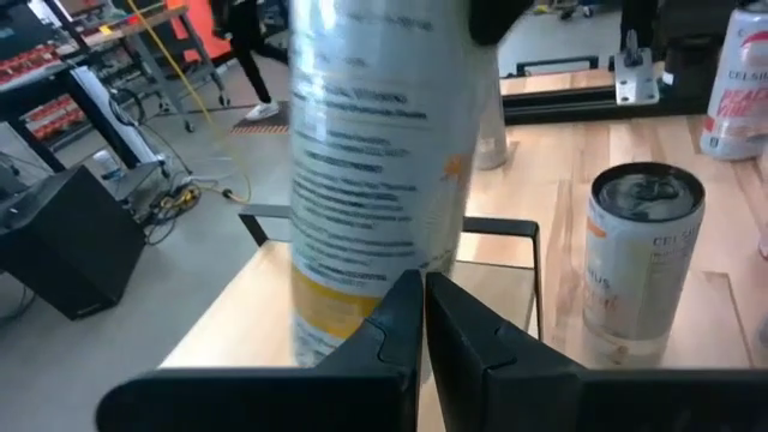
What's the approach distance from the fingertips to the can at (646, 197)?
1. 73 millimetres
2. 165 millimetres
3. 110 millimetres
3. 110 millimetres
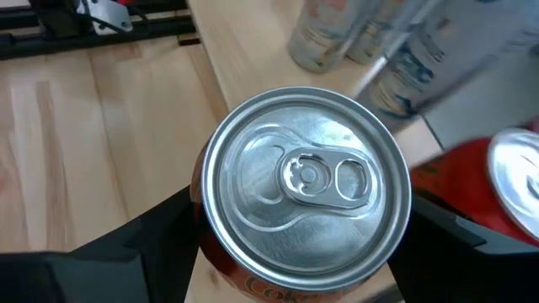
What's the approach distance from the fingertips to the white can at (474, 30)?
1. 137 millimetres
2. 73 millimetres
2. 73 millimetres
